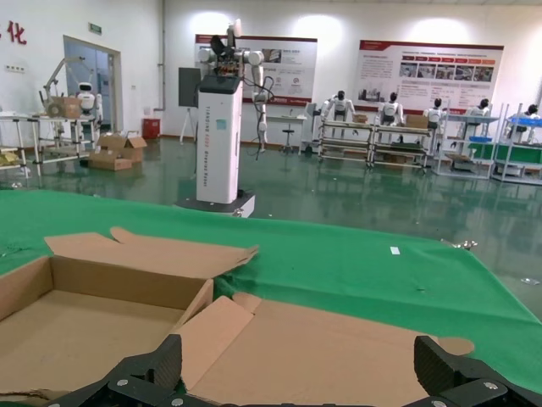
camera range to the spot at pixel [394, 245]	2.4 feet
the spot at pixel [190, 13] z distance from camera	20.5 feet
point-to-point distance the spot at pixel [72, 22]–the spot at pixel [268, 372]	20.7 feet
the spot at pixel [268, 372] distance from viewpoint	1.1 feet
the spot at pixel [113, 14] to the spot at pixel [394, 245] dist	21.8 feet
